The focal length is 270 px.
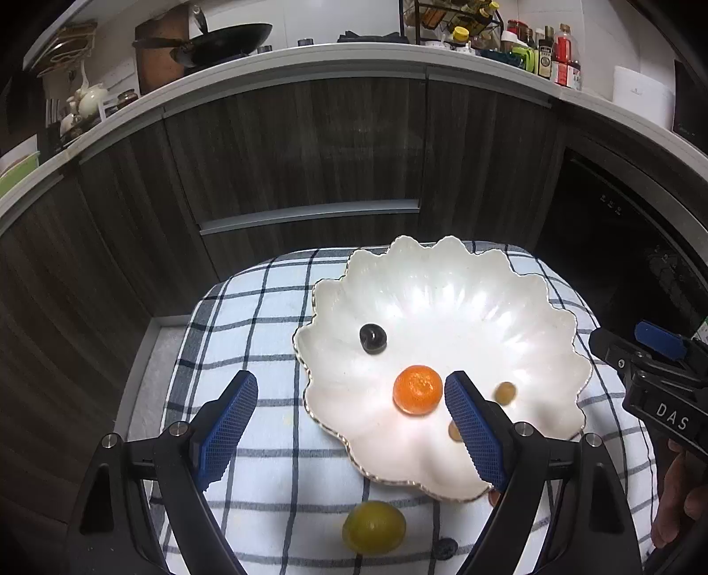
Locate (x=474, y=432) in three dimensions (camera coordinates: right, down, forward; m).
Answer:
(0.043, 0.046, 0.079)

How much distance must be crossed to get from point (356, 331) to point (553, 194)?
0.707 meters

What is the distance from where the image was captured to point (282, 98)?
43.2 centimetres

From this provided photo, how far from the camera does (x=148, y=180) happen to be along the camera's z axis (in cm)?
50.0

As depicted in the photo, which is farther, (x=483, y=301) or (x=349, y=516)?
(x=483, y=301)

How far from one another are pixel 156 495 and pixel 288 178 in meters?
0.628

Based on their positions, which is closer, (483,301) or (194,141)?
(483,301)

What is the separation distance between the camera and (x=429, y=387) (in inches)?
8.48

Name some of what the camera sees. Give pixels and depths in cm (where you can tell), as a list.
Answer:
- white shell-shaped dish (465,283): 31.6 cm
- green-yellow fruit (374,527): 13.6 cm
- white counter (309,66)
- blue-checked cloth (248,309): 33.5 cm
- yellow-brown grape (505,392): 23.0 cm
- dark berry (444,548)

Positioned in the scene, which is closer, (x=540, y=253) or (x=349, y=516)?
(x=349, y=516)

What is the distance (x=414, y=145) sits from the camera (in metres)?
0.530

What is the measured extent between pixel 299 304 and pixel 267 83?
18.12 inches

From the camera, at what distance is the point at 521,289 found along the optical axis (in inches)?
10.88

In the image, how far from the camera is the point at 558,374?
0.682 ft

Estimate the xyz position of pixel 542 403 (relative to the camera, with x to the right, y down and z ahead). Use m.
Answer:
(0.188, 0.100, 0.204)

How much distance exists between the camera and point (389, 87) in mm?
429

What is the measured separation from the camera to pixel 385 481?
14.3cm

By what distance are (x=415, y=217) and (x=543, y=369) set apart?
528 millimetres
